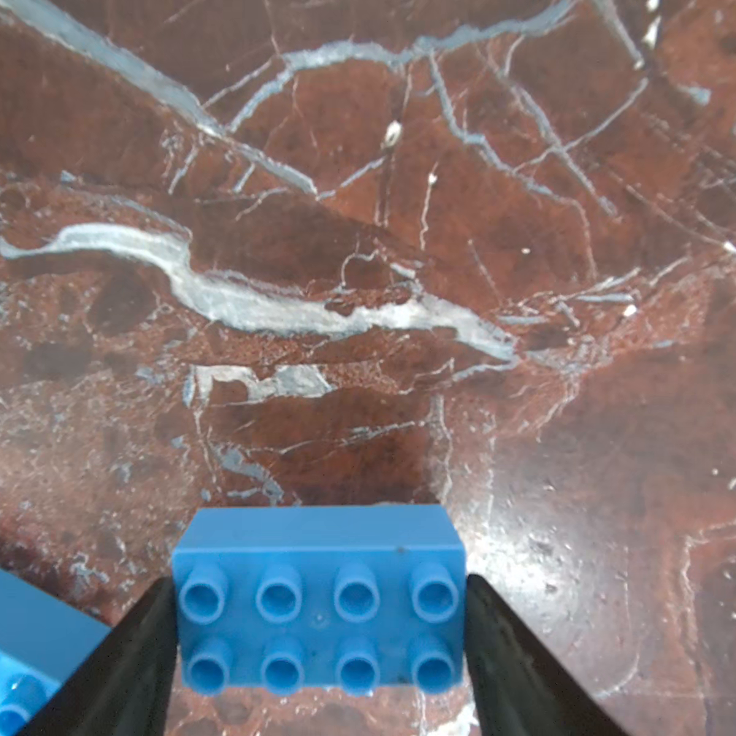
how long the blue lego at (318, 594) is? ~2.3 inches
